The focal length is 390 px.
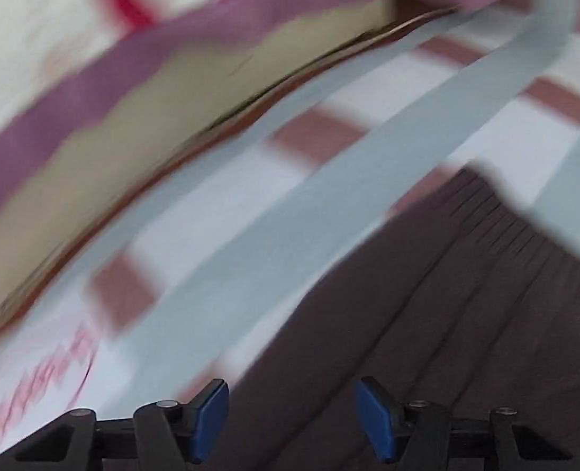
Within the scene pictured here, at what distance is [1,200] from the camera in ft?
0.761

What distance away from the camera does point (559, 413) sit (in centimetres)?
13.8

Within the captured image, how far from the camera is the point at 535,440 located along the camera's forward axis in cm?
6.7

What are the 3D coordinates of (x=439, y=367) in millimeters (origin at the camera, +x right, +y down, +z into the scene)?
(72, 61, 171)

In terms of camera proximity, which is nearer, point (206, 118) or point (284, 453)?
point (284, 453)

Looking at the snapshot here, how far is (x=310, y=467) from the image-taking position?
157mm

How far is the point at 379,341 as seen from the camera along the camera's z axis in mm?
189

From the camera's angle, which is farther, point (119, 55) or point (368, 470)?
point (119, 55)

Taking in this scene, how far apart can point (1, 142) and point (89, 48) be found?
0.090 metres

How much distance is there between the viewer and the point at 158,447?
0.068 meters

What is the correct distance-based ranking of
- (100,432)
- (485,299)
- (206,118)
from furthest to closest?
1. (206,118)
2. (485,299)
3. (100,432)

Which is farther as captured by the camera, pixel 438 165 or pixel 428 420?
pixel 438 165

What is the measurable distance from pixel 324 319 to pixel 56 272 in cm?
22.7

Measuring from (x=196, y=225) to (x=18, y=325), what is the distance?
6.94 inches

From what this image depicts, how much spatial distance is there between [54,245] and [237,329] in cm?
19.0

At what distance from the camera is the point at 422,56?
34.3 centimetres

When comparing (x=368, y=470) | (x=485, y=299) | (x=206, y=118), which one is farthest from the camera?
(x=206, y=118)

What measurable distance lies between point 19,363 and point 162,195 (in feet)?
0.576

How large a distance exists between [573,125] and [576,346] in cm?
19.5

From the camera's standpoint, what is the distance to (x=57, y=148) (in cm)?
24.8

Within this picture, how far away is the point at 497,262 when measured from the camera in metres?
0.197

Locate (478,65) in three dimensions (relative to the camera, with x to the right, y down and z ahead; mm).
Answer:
(175, -167, 320)

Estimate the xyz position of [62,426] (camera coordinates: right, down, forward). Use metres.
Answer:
(-0.054, 0.043, 0.074)
